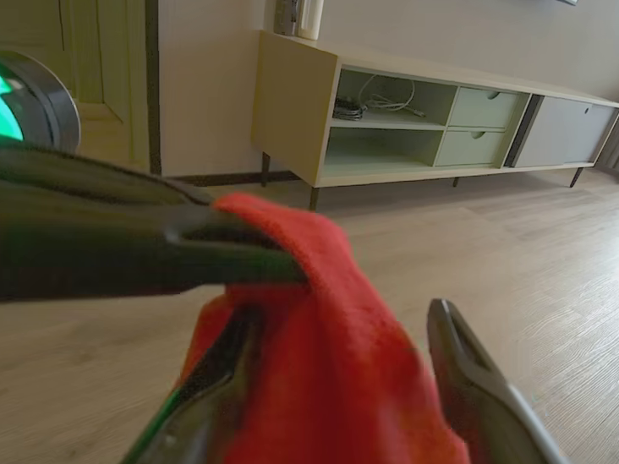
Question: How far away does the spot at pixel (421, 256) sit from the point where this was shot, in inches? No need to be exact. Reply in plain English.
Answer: From the viewpoint of this photo, the spot at pixel (421, 256) is 52 in away.

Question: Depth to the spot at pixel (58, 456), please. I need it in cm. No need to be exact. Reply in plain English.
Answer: From where the picture was taken, the spot at pixel (58, 456) is about 61 cm away.

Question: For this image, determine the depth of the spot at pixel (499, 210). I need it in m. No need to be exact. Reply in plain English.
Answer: The estimated depth of the spot at pixel (499, 210) from the camera is 1.84 m.

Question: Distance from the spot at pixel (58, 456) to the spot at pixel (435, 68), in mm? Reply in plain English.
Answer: A string stretched from the spot at pixel (435, 68) to the spot at pixel (58, 456) would measure 1536 mm.

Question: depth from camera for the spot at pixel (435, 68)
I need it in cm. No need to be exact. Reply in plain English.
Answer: The spot at pixel (435, 68) is at a depth of 152 cm.

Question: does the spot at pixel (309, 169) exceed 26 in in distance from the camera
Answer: yes

